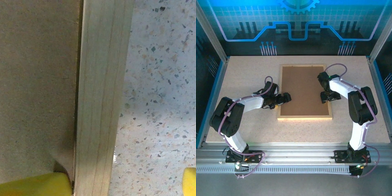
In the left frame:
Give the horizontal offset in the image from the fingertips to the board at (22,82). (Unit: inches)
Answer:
left: 1.7
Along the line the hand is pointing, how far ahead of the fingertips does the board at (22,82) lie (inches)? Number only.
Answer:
0.3
